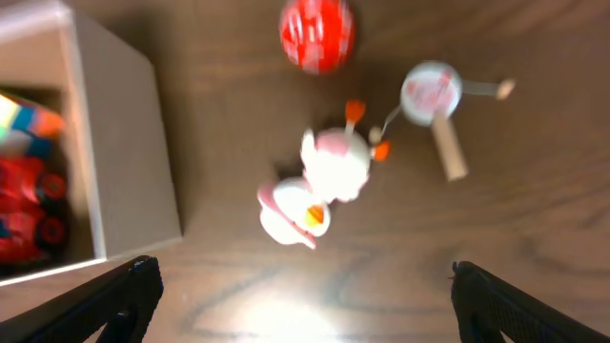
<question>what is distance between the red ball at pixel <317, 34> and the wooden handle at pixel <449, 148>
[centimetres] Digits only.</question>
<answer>14</answer>
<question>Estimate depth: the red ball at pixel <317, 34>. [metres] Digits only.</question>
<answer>0.23</answer>
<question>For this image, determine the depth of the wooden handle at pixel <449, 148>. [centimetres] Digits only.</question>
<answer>26</answer>
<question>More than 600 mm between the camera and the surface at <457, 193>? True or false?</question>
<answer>False.</answer>
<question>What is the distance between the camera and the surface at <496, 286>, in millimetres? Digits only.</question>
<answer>77</answer>
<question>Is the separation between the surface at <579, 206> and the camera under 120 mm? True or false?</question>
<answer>False.</answer>
